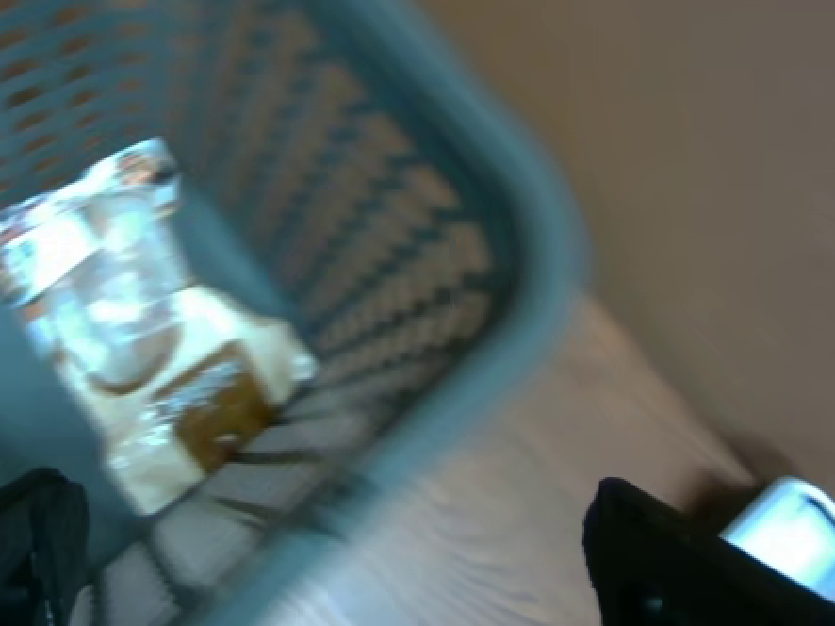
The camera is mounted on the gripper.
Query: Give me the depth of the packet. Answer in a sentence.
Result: The packet sits about 15.8 in away.
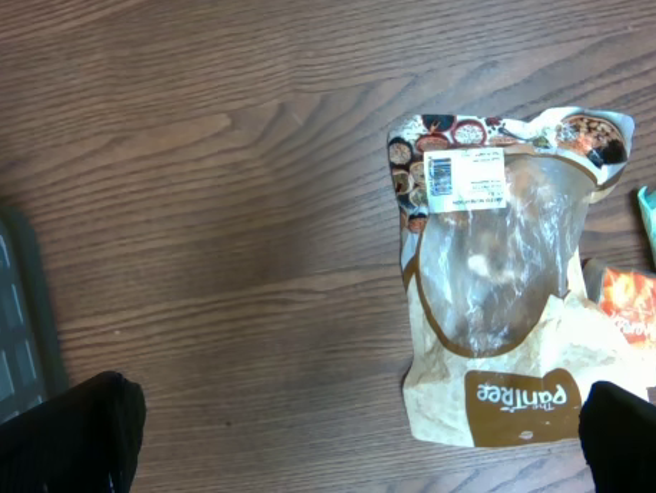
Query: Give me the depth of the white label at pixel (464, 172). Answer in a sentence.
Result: The white label at pixel (464, 172) sits about 11.3 in away.
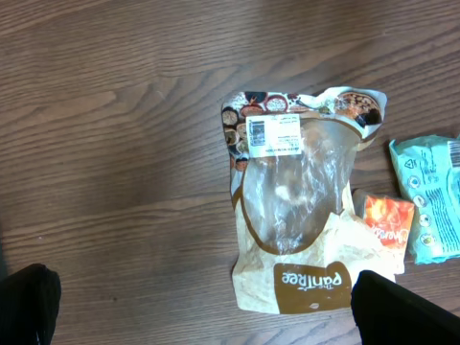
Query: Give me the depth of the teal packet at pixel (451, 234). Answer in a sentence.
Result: The teal packet at pixel (451, 234) sits about 11.4 in away.
